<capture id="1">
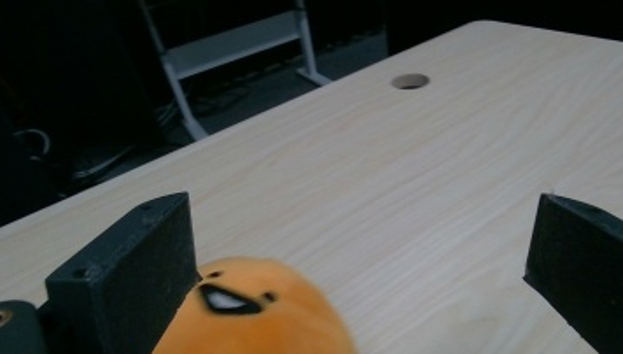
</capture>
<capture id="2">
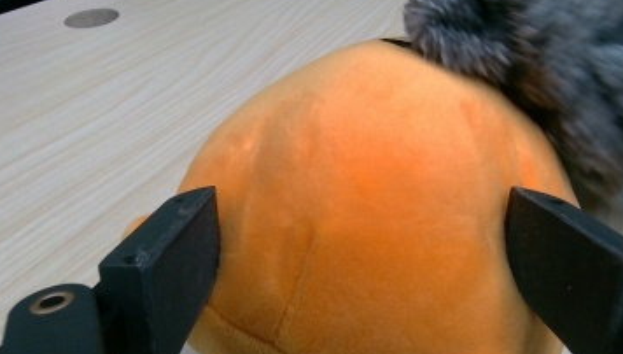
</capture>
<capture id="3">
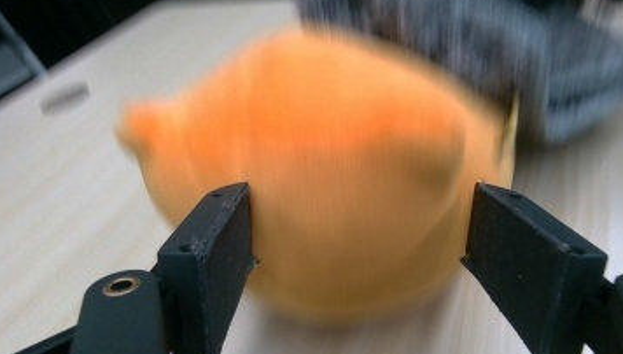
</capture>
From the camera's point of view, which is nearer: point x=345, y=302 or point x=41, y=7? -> Point x=345, y=302
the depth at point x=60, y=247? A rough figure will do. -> 239 mm
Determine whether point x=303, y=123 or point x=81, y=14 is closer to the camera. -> Point x=303, y=123
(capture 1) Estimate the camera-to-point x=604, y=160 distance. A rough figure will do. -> 313 mm
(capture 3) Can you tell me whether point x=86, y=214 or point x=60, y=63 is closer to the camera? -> Point x=86, y=214
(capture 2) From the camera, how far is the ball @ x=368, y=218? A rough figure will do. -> 82 mm
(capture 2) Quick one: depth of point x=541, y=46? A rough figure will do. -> 105 mm
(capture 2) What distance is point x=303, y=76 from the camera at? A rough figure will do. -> 99 mm
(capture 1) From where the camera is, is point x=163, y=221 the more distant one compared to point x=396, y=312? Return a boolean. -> False
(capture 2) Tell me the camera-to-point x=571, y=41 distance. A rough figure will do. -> 106 mm
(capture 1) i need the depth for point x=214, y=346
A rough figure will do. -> 122 mm
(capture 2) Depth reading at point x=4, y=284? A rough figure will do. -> 173 mm
